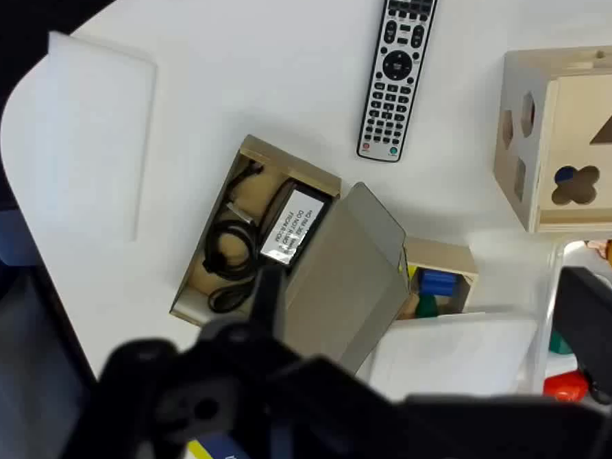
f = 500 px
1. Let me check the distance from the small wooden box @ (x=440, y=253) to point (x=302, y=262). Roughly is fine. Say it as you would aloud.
Seven inches.
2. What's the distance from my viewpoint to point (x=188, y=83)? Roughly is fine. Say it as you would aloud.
Twenty-two inches.
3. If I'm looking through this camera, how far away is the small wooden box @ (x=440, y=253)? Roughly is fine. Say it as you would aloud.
Twenty-four inches.
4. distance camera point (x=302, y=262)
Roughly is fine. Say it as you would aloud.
Twenty-four inches.
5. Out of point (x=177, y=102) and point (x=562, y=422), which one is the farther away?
Point (x=177, y=102).
